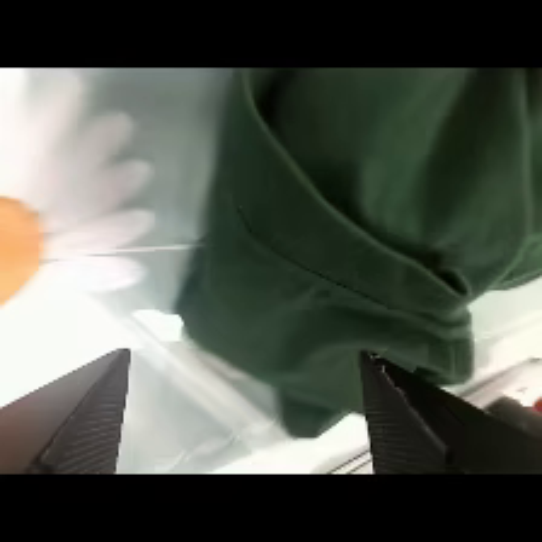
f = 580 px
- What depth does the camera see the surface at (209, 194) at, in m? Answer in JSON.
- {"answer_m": 0.230}
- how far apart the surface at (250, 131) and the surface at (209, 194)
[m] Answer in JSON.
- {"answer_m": 0.030}
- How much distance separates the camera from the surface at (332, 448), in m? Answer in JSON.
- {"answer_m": 0.409}
